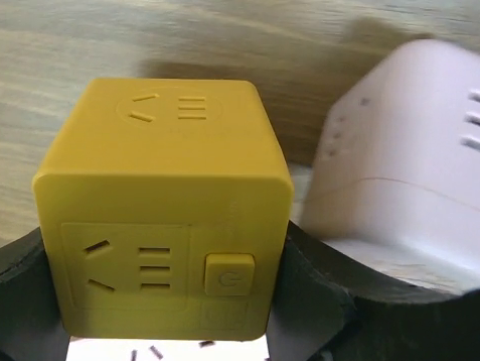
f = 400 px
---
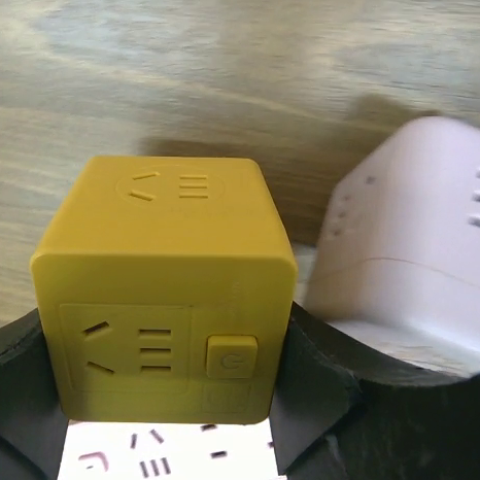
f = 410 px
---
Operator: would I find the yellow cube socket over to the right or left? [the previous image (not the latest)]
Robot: Left
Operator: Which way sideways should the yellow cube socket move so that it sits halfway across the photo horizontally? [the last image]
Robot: Right
